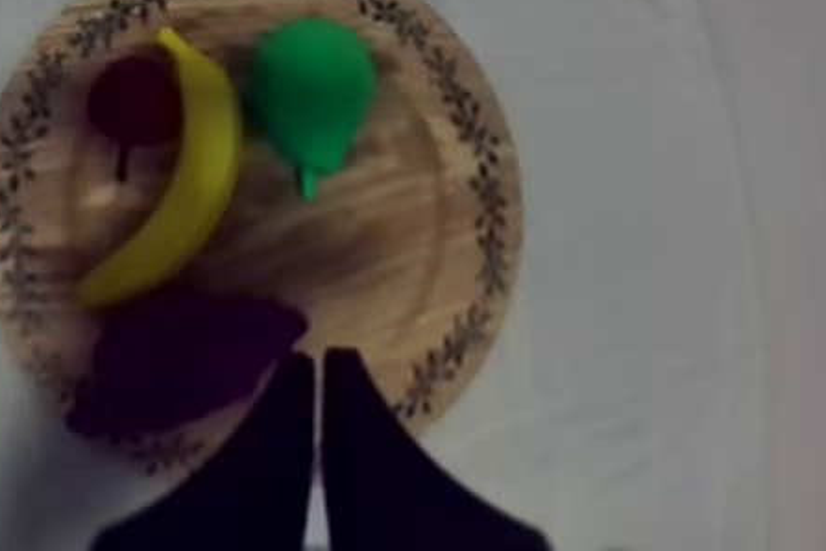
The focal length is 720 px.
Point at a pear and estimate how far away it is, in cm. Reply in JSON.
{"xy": [309, 93], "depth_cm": 35.5}
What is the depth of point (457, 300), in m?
0.409
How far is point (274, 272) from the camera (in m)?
0.388
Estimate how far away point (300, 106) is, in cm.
35.6
